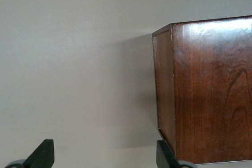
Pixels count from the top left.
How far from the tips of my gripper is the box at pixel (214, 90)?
33.3 cm
